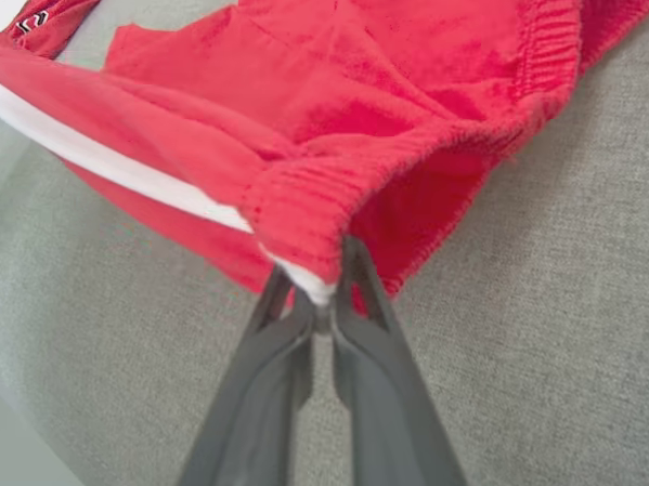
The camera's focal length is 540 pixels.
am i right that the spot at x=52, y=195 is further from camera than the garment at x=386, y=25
yes
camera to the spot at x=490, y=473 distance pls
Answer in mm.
138
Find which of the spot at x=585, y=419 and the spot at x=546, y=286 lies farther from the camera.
spot at x=546, y=286
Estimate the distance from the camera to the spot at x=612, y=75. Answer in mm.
173
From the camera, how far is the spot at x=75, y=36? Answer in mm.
494
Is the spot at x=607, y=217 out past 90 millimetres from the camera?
yes
